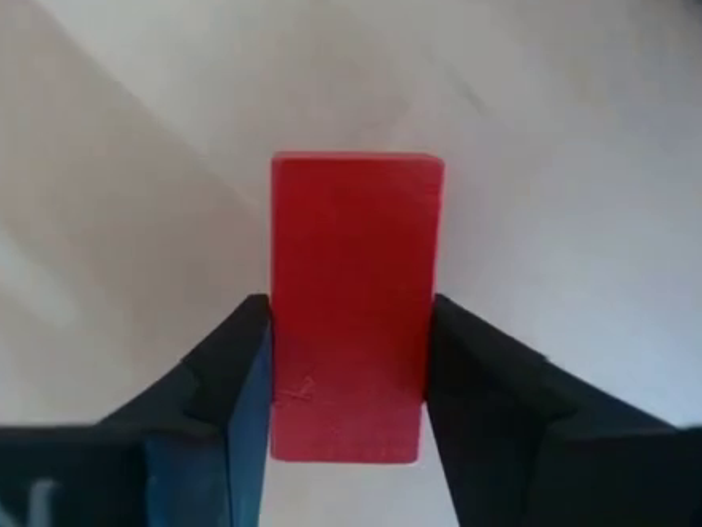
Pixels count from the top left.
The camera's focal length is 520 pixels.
(1) How far should the jaws open to grab the red block?
Solution: I'd estimate 2.9 cm.
(2) If I'm looking through this camera, how far away is the red block?
Solution: 9.1 cm.
(3) The red block — how long is it?
Solution: I'd guess 5.9 cm.
